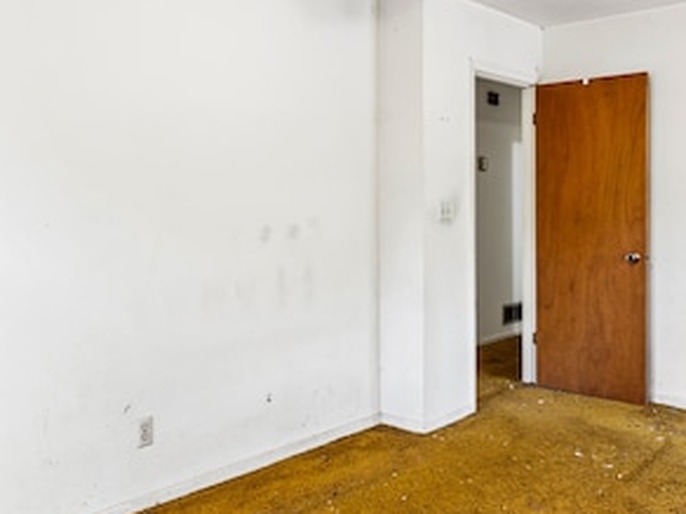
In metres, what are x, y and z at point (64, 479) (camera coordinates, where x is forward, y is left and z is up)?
(2.89, 1.00, -0.80)

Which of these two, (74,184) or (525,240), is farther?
(525,240)

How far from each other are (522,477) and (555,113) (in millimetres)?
2329

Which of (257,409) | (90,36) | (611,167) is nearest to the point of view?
(90,36)

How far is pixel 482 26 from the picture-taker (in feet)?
13.8

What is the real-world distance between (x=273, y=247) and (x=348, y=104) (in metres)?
0.88

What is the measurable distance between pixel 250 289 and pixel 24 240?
3.41 ft

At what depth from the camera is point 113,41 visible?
2.91 meters

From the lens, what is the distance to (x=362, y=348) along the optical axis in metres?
4.05

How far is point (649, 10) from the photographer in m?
4.22

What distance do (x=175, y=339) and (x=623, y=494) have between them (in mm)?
1971

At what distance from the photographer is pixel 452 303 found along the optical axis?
4128mm

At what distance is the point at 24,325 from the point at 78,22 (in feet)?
3.62

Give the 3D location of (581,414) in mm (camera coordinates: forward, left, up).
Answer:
(4218, -1354, -884)

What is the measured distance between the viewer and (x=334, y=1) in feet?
12.4

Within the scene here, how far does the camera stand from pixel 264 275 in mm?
3534

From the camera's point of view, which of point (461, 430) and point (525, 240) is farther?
point (525, 240)

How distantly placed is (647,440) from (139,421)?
2442mm

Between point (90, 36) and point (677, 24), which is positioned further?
point (677, 24)

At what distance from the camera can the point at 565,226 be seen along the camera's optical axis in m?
4.62

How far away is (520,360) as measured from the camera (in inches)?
207

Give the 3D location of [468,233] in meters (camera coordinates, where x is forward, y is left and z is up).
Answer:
(4.19, -0.71, 0.14)

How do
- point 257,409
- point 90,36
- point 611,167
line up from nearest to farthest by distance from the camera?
point 90,36, point 257,409, point 611,167
